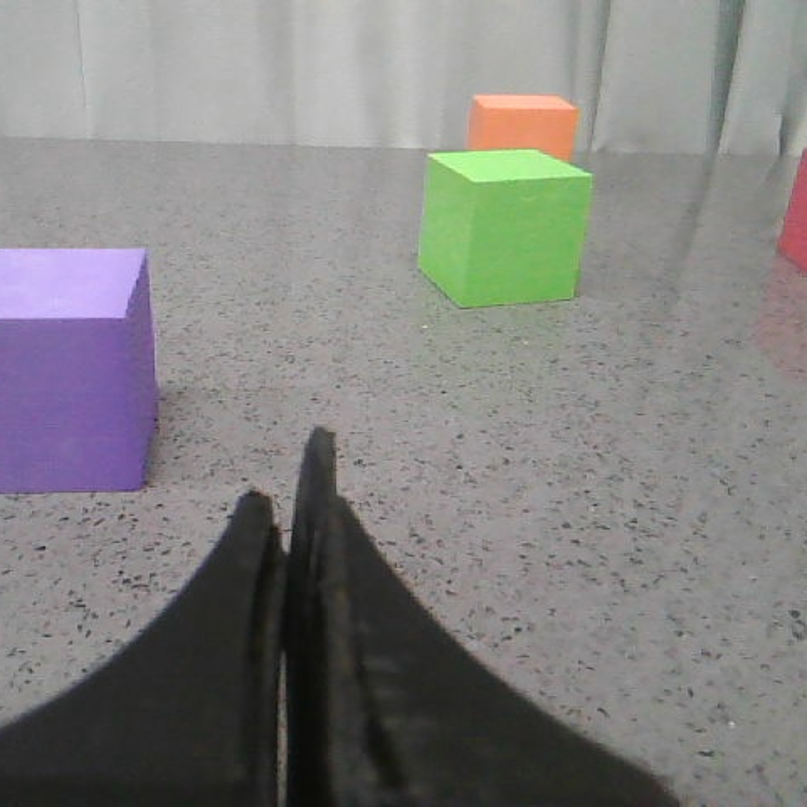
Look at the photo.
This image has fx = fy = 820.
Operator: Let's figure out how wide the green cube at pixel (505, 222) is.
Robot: 8.0 cm
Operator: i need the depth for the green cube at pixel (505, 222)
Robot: 38.3 cm
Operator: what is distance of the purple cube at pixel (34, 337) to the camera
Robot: 23.4 cm
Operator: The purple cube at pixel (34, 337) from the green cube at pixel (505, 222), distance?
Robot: 23.3 cm
